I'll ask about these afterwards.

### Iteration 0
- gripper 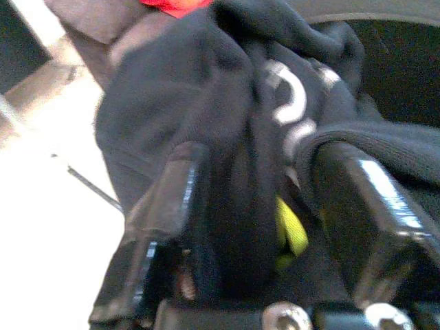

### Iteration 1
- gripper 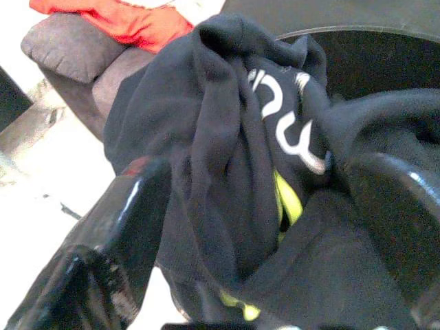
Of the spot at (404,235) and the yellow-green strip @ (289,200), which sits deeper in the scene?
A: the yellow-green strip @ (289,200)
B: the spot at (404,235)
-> A
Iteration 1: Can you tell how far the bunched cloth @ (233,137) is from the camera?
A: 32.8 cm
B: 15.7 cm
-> B
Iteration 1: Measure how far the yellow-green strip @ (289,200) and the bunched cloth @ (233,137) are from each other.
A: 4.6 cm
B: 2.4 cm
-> A
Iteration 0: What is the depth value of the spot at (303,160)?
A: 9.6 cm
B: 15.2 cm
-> A
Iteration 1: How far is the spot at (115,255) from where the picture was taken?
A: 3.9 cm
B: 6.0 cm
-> B
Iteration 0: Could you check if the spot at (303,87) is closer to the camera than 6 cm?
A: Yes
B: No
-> B
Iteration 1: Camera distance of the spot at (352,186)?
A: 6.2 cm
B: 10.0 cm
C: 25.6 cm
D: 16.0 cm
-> B
